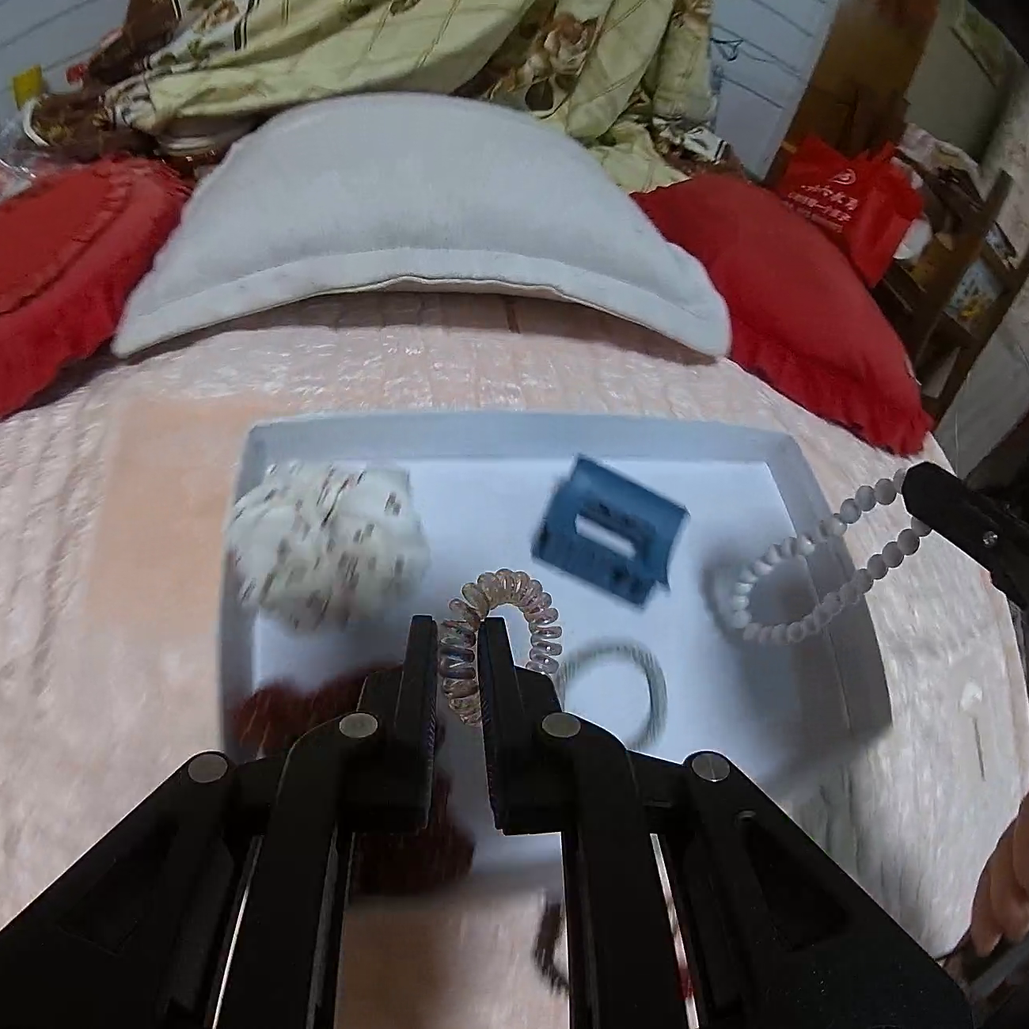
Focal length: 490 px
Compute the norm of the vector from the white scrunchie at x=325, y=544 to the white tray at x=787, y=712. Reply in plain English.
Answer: It comes to 25.4 cm.
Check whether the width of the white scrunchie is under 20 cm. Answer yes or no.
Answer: yes
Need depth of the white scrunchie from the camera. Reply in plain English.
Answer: Looks like 18.2 cm.
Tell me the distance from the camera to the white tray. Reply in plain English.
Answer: It's about 20.8 cm away.
